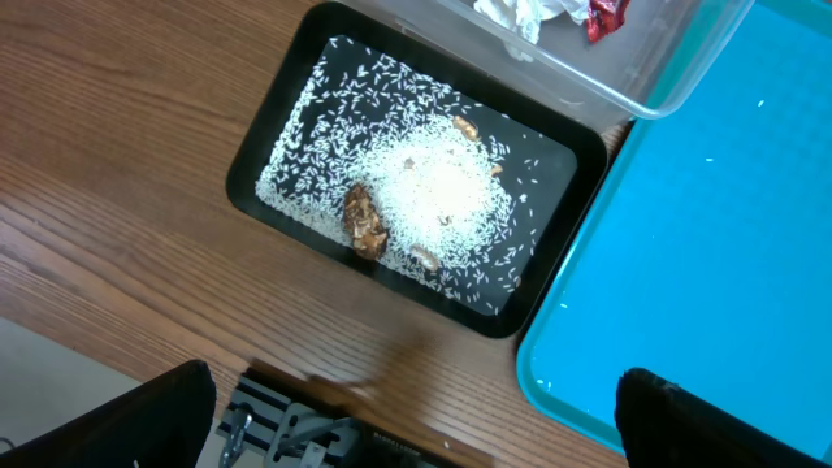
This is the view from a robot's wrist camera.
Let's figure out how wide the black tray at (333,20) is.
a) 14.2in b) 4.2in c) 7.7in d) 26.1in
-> c
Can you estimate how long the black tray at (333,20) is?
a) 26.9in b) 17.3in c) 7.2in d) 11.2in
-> d
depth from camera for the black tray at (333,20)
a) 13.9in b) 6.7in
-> a
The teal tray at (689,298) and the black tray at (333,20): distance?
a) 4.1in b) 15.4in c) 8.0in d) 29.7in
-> b
